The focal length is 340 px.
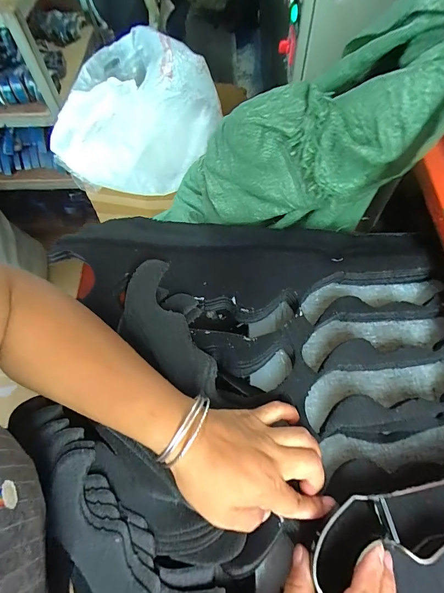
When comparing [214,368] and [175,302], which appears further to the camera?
[175,302]

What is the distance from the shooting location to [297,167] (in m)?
0.432

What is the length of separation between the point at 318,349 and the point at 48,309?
11.41 inches

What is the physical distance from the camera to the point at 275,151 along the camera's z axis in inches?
16.63

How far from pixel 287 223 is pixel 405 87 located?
0.220 meters

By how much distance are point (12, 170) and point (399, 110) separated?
1.405 meters

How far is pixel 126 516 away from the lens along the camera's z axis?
305mm

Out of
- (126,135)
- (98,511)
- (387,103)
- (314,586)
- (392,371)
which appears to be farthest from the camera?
(126,135)

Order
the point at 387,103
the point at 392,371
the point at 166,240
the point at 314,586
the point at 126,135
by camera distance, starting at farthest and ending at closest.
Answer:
1. the point at 126,135
2. the point at 166,240
3. the point at 392,371
4. the point at 387,103
5. the point at 314,586

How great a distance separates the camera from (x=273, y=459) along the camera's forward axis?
0.288m

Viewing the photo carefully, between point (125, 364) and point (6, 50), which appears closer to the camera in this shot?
point (125, 364)

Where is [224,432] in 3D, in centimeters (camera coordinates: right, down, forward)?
(0.2, 11.7, 29.2)

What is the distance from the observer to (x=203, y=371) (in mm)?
356

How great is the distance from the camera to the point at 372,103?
1.123ft

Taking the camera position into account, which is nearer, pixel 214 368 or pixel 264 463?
pixel 264 463

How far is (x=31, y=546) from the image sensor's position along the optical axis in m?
0.214

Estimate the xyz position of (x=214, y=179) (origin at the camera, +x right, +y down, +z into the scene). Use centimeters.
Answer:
(-1.1, -17.1, 49.8)

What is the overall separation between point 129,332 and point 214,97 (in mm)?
913

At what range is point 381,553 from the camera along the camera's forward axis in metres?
0.266

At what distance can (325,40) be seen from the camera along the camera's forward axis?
2.644 feet

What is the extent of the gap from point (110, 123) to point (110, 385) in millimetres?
877

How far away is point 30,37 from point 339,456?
1148mm

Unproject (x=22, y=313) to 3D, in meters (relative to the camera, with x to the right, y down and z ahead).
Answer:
(-0.173, 0.015, 0.294)
